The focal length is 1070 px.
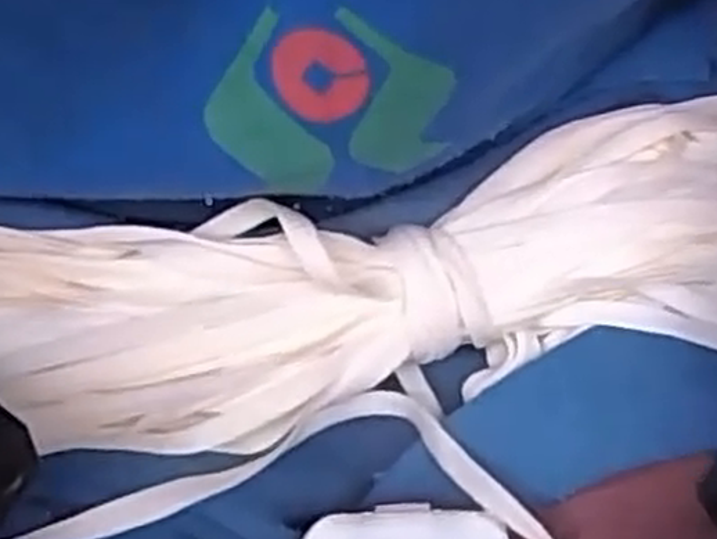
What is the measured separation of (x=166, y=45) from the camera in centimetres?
26.0

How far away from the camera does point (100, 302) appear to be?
317 mm

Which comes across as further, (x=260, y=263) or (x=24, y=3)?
(x=260, y=263)

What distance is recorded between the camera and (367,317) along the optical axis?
1.031 ft

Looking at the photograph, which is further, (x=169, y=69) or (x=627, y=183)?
(x=627, y=183)

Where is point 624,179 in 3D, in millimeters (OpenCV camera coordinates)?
(83, -28, 327)

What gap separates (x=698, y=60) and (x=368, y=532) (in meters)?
0.187

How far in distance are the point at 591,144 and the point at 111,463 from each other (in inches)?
6.59

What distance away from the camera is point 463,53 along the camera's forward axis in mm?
263

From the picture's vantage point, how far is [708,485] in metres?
0.267

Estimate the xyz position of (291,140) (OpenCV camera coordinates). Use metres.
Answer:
(-0.017, -0.034, 0.281)

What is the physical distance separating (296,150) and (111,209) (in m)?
0.083

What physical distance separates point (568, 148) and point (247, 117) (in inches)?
4.21

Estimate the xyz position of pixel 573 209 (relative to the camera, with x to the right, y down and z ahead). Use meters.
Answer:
(0.065, -0.018, 0.318)

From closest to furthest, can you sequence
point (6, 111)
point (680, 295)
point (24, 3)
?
point (24, 3)
point (6, 111)
point (680, 295)

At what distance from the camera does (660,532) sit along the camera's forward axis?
0.274 meters

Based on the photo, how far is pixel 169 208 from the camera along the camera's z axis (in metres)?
0.343

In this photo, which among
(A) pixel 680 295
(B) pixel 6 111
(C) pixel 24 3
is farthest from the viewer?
(A) pixel 680 295

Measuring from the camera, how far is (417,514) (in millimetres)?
301

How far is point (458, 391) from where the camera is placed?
13.32 inches

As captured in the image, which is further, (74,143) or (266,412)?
(266,412)

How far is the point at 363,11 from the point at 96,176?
0.092 metres

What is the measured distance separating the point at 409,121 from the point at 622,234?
83mm
